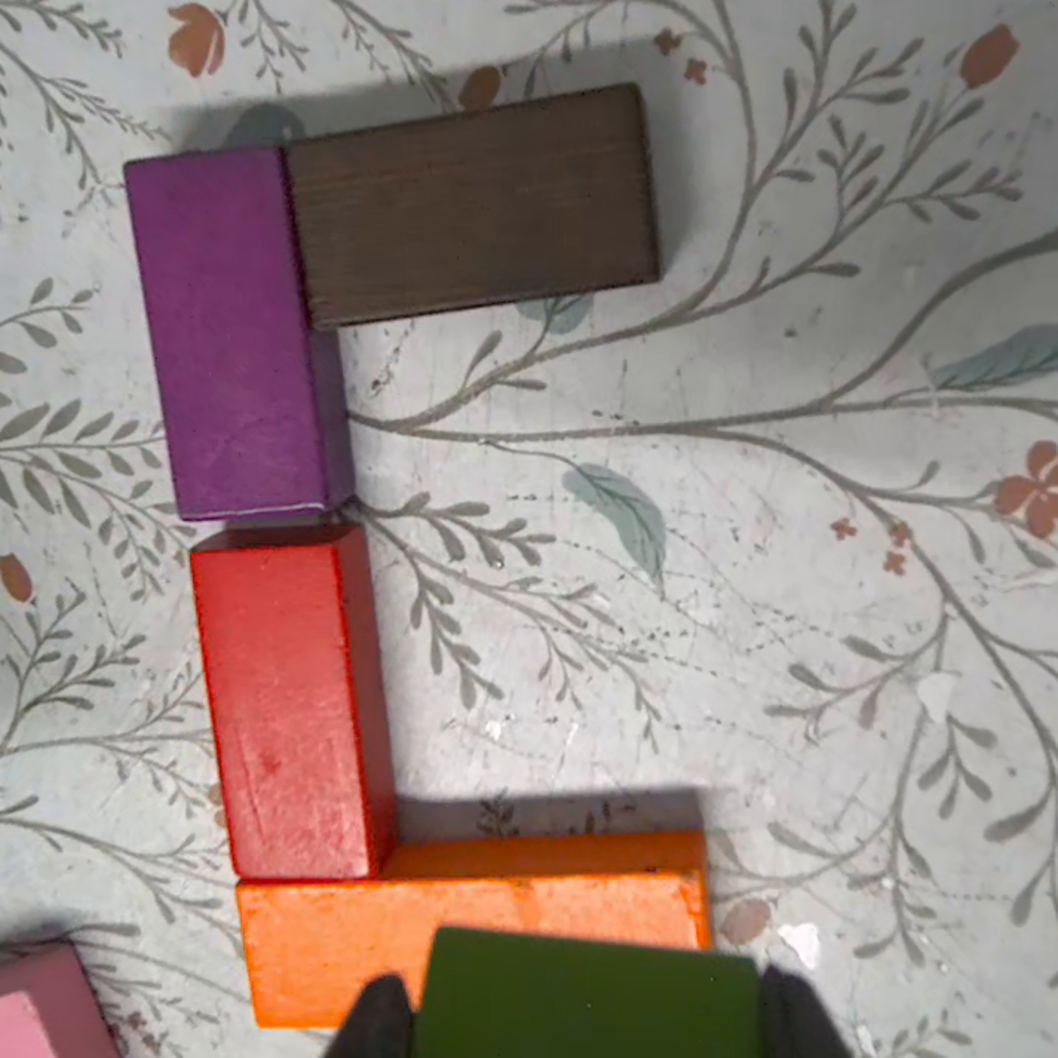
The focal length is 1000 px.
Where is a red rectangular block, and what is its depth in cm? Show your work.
Pixel: (278, 583)
Opposite edges: (275, 529), (317, 878)
Size in the image = √((317 - 275)² + (878 - 529)²) = 352 px
Real size ≈ 6.2 cm
Distance from the camera = focal length × real size / size in the image = 1000 × 6.2 / 352 = 17.6 cm
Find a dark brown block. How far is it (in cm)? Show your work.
Pixel: (496, 207)
Opposite edges: (297, 234), (648, 182)
Size in the image = √((648 - 297)² + (234 - 182)²) = 355 px
Real size ≈ 5.9 cm
Distance from the camera = focal length × real size / size in the image = 1000 × 5.9 / 355 = 16.6 cm
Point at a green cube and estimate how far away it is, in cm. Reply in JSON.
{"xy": [585, 1054], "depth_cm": 8.3}
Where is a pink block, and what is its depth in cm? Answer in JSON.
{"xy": [21, 1048], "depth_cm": 20.1}
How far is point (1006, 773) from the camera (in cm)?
18.2
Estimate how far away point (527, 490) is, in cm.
18.5
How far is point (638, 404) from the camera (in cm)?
18.0
